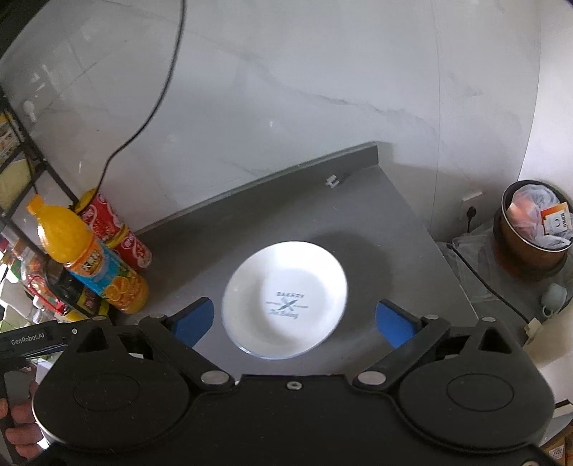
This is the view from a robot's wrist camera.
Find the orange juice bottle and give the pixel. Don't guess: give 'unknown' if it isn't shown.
column 93, row 258

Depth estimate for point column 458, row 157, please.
54 centimetres

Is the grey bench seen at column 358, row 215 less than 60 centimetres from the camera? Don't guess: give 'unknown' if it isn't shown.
Yep

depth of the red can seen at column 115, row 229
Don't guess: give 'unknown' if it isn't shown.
43 centimetres

